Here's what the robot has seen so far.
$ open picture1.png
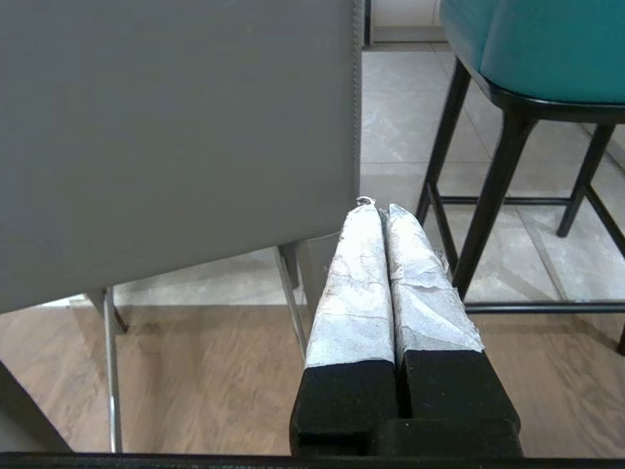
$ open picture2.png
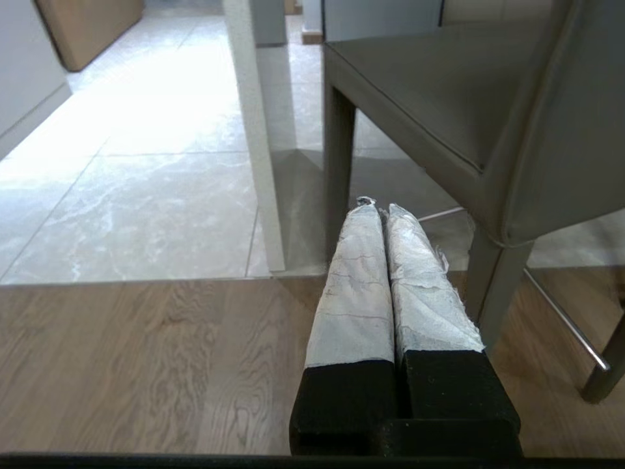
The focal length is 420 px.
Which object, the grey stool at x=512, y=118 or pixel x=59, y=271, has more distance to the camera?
pixel x=59, y=271
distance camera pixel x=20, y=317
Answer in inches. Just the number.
40
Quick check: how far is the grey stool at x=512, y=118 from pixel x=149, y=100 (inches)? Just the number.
73
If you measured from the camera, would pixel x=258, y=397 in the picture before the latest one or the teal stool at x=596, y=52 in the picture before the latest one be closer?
teal stool at x=596, y=52 in the picture before the latest one
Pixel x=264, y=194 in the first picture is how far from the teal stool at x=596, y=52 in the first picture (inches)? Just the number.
16
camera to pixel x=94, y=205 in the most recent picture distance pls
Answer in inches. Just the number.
51
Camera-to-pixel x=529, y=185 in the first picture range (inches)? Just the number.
51
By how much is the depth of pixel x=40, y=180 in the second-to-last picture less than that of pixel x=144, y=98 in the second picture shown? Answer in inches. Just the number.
64
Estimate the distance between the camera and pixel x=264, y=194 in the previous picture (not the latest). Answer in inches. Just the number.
12
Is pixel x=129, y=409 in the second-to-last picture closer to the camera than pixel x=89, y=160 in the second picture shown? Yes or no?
Yes
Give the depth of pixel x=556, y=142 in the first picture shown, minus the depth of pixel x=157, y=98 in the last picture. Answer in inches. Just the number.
-16
